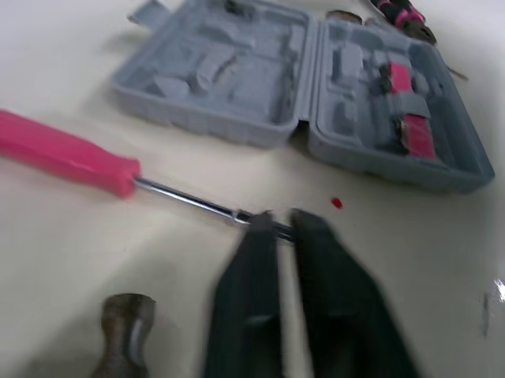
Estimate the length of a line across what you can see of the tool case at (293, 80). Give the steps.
Physical size ≈ 25.8 cm
Edge pixels: (144, 44), (472, 124)
Size in pixels = √((472 - 144)² + (124 - 44)²) = 338 px
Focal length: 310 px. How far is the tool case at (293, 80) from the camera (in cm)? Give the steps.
Depth = focal length · physical size / size in pixels = 310 · 25.8 / 338 = 23.7 cm
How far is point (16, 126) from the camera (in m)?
0.172
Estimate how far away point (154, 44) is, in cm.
25.3
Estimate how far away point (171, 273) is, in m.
0.140
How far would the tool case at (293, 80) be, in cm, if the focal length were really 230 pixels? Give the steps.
Depth = focal length · physical size / size in pixels = 230 · 25.8 / 338 = 17.6 cm
